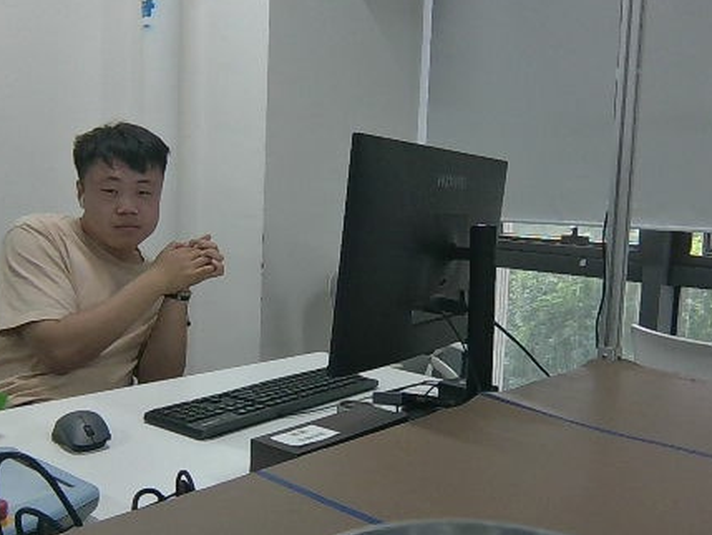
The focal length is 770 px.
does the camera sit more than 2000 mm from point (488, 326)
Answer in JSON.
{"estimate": false}
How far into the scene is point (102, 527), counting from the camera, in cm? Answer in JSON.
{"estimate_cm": 61.3}
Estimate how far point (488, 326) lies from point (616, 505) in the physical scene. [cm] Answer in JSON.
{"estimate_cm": 49.5}
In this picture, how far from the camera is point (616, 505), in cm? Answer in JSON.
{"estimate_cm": 69.3}
